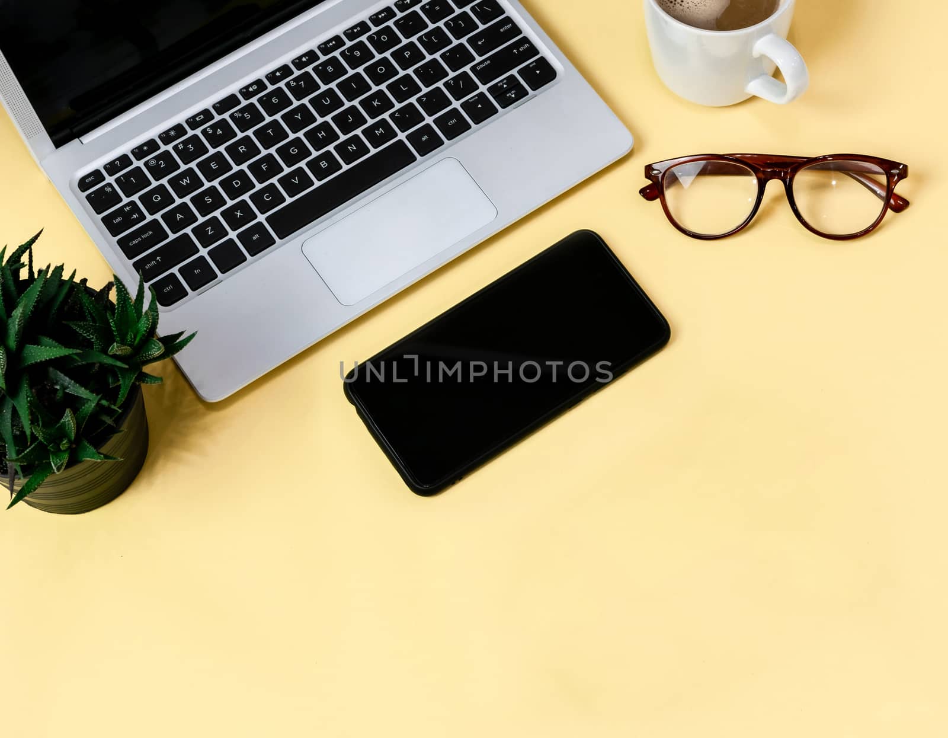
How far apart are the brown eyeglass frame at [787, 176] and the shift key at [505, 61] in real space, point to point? Approx. 17 centimeters.
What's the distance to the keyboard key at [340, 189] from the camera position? Approx. 79 centimeters.
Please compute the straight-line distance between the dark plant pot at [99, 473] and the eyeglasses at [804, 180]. Approx. 41 centimeters.
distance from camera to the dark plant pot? Approx. 73 centimeters.
